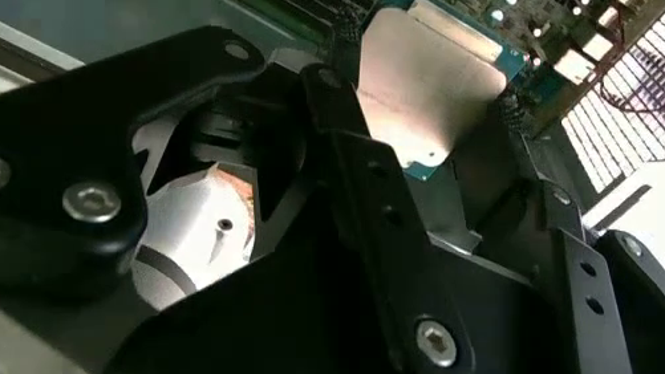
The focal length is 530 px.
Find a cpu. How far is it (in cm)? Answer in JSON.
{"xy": [428, 82], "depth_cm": 14.6}
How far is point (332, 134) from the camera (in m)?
0.090
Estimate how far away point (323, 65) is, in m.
0.114
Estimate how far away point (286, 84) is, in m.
0.111
